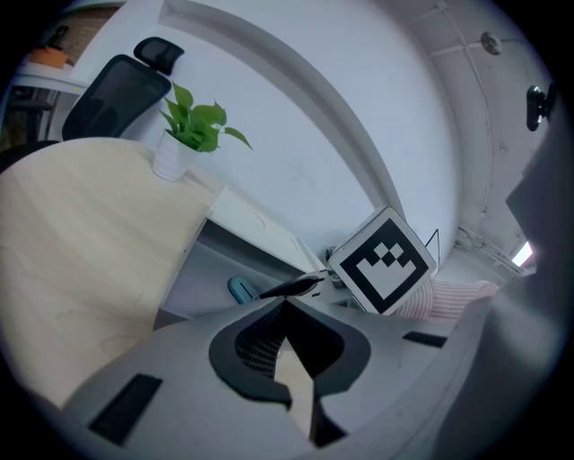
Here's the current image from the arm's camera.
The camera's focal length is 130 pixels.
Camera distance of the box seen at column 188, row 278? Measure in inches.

5.5

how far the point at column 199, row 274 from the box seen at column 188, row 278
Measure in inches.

0.7

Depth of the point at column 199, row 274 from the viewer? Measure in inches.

6.1

